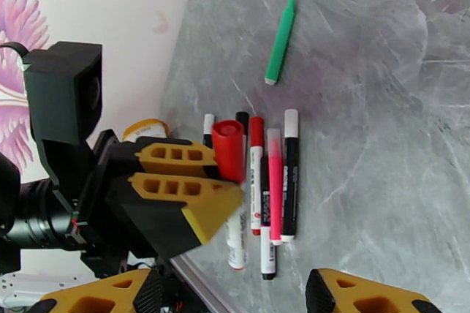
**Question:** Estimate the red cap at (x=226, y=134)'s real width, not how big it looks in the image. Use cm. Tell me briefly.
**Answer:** I'd put it at 1.6 cm.

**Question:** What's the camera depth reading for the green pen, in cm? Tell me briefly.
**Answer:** 37.1 cm, roughly.

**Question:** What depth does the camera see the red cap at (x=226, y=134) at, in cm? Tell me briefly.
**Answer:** Approximately 16.7 cm.

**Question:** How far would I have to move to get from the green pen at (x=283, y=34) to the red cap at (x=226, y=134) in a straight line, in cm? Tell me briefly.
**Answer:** Approximately 24.7 cm.

